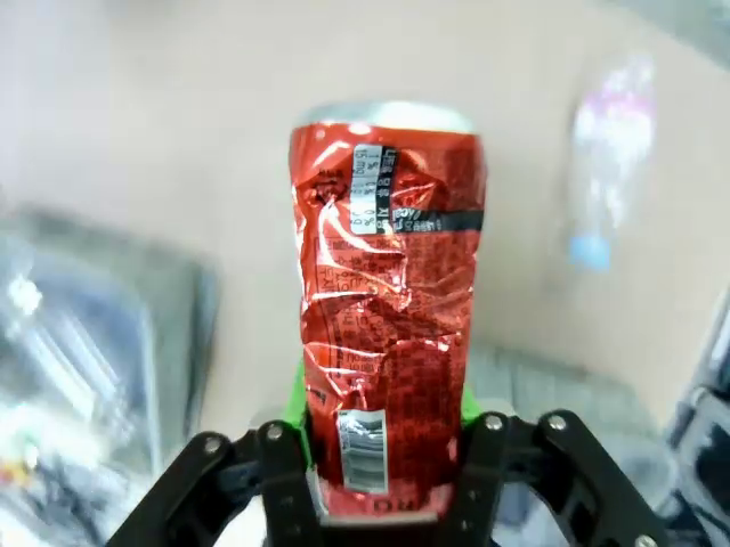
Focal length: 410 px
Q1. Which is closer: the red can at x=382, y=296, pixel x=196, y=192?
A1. It's the red can at x=382, y=296.

